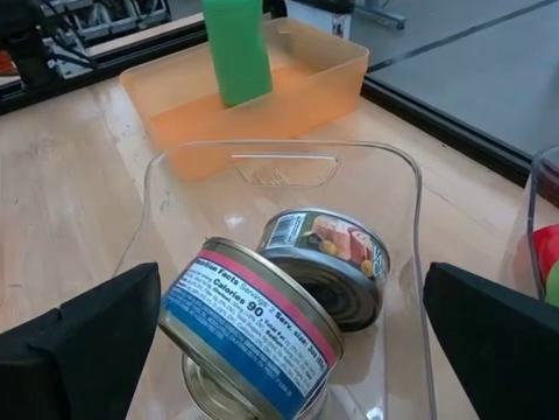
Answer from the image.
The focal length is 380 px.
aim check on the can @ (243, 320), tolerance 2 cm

No

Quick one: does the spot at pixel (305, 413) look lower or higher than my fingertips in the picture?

Lower

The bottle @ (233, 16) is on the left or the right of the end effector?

Left

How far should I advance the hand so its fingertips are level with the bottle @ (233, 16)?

Approx. 36.9 cm

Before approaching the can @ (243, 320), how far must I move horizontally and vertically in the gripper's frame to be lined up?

Left by 1.5 cm, then down by 3.4 cm

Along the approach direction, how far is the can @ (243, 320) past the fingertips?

Approx. 2.5 cm

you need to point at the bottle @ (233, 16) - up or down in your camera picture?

Up

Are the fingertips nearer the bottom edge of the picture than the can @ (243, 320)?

No

